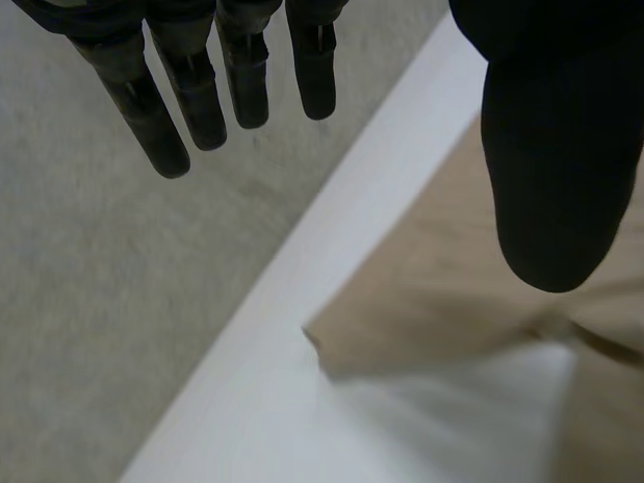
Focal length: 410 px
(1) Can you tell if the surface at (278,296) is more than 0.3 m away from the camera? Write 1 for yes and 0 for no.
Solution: 1
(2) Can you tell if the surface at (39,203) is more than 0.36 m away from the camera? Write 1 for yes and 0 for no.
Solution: 1
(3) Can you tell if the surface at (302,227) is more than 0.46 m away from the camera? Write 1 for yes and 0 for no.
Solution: 1
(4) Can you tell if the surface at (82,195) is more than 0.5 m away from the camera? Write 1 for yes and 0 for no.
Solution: 1
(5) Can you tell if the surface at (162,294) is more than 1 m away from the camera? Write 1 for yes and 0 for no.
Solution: 0
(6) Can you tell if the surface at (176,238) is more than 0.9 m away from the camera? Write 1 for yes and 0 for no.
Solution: 0
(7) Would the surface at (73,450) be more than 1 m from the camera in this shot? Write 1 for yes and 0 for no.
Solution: 0
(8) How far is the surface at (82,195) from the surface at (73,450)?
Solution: 0.383 m
